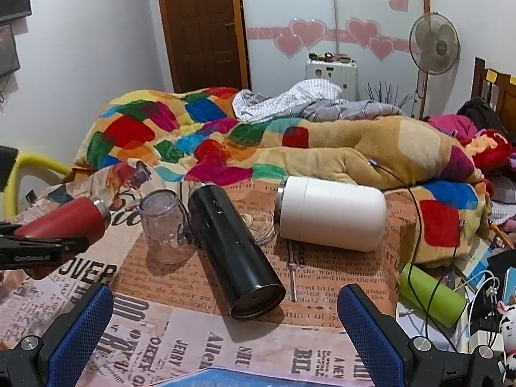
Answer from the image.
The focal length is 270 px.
Subtracting the camera distance of the yellow tube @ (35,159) from that of the white tumbler, is the result positive or negative? Negative.
Printed on a clear overhead transparency and flipped over, which side of the yellow tube would the white tumbler show up on, left or right? Left.
In a frame centered on the yellow tube with image x pointing right, is the x coordinate of the white tumbler negative or positive? Positive.
When rendering a z-buffer whose values increase with distance from the camera, which has the larger value, the yellow tube or the white tumbler? The yellow tube.
